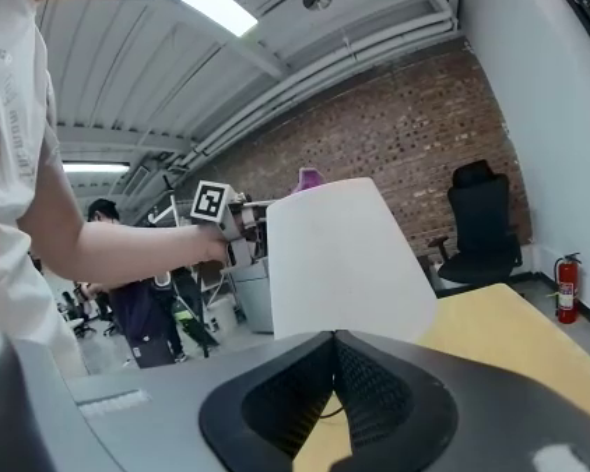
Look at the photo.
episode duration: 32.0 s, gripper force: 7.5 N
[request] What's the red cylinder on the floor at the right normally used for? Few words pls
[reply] putting out fires
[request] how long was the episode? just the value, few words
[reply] 32.0 s
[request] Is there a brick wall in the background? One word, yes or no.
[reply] Yes
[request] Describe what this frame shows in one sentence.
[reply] A wrist camera view over black gripper fingers shows a white tapered object by a yellowish tabletop, with a person's arm holding a device with a marker cube, and a brick wall, an office chair and a fire extinguisher behind.
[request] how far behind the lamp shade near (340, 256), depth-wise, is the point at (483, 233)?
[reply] 1.03 m
